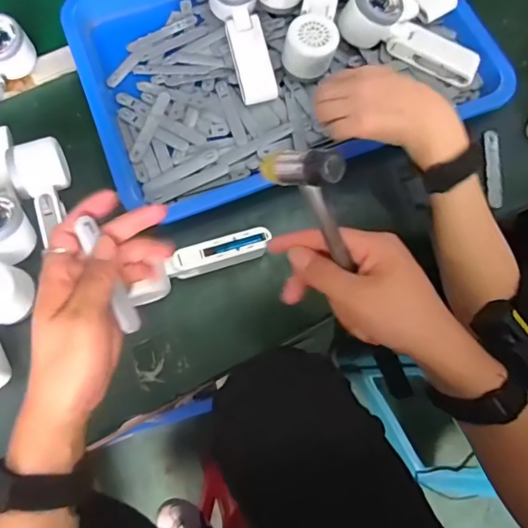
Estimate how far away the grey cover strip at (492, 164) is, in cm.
53.0
